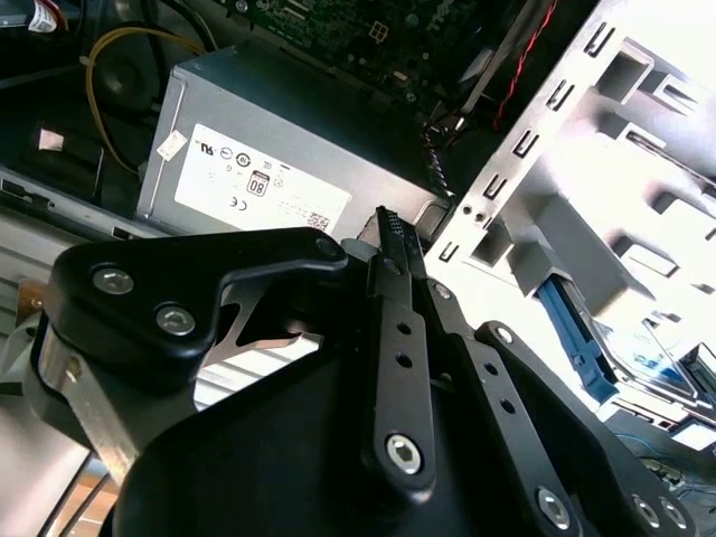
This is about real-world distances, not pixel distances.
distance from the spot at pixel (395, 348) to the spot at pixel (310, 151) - 139 millimeters
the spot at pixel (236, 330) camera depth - 97 millimeters
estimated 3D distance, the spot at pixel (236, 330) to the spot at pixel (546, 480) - 66 millimeters
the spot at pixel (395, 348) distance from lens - 85 millimeters
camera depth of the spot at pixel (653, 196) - 364 millimeters
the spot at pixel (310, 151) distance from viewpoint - 203 millimeters
